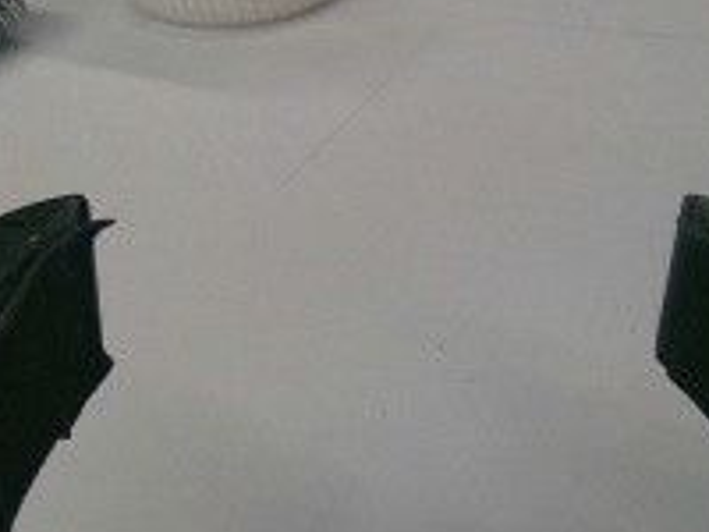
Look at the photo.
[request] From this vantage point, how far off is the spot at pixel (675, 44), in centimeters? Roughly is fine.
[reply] 29 centimeters, roughly.
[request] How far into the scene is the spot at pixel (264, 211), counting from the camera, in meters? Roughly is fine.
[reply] About 0.24 meters from the camera.
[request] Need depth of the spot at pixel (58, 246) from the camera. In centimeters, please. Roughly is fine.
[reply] Maybe 8 centimeters.
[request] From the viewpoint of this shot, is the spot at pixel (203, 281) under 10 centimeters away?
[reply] No
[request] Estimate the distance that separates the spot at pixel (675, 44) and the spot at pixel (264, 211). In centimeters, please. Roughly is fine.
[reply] They're about 17 centimeters apart.
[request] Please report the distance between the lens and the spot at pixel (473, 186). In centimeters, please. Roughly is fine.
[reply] I'd estimate 24 centimeters.
